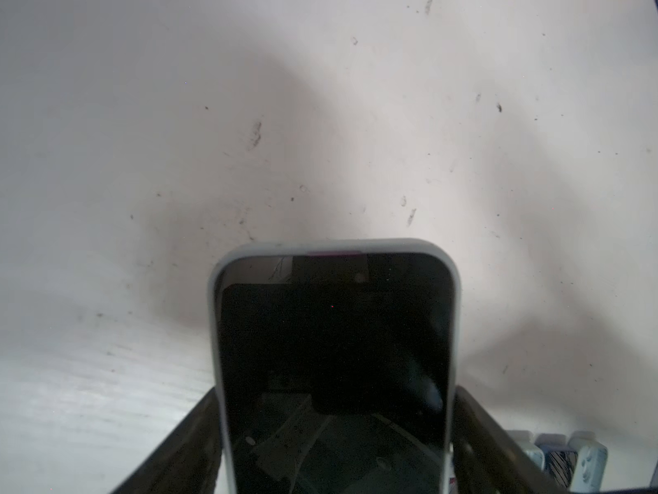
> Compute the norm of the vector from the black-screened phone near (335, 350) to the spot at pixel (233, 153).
88 millimeters.
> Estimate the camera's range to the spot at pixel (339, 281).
78 millimeters.
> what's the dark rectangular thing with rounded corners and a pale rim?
a phone
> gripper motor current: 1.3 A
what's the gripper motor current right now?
the gripper motor current is 1.3 A.
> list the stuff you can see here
phone, black gripper fingers, scuffed white surface, small pale and dark items
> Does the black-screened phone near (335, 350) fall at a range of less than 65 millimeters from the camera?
Nope.
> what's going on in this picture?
a dark-screened phone with a pale edge is between two black gripper fingers over a scuffed white surface, with a few small pale and dark items at the lower right.
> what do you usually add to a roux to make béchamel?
milk
